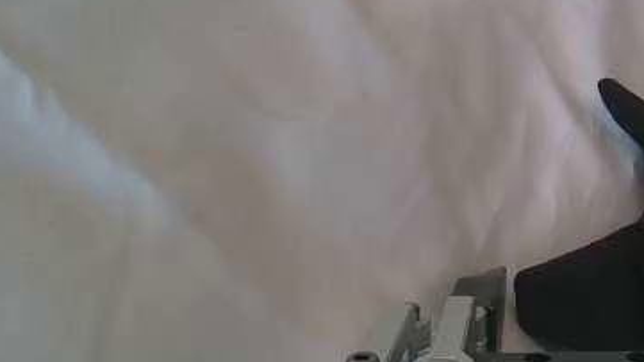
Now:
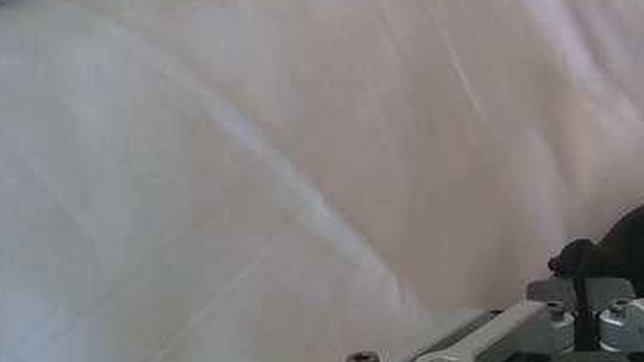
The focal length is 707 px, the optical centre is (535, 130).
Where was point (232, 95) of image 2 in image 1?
out of view
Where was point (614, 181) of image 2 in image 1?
[428, 26]
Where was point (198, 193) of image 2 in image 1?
out of view
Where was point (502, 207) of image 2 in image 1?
[251, 29]
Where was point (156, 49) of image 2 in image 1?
out of view
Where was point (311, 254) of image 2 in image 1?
out of view
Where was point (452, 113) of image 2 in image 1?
out of view
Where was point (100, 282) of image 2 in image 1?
out of view
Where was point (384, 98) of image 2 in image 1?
out of view
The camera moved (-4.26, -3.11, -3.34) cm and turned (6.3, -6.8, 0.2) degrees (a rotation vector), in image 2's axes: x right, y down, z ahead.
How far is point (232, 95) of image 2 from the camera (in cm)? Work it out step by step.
Match in image 1: out of view, so can't triangulate
Estimated depth ≈ 17.6 cm
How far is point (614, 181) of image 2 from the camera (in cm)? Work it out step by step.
Match in image 1: (428, 26)
Lens distortion: small
Corrected for the turn = (428, 26) rotated by (-6.3, 6.8, -0.2) degrees = (513, 105)
Parallax in x = 513 − 614 = -101 px
Pixels from centre = 513 − 535 = -22 px
Depth = (focal length × move right − pixels from centre × move ahead) / parallax = (707 × (-4.26) − (-22) × (-3.34)) / (-101) = (-3011.82 − 73.48) / (-101) = -3085.3 / (-101) = 30.5 cm
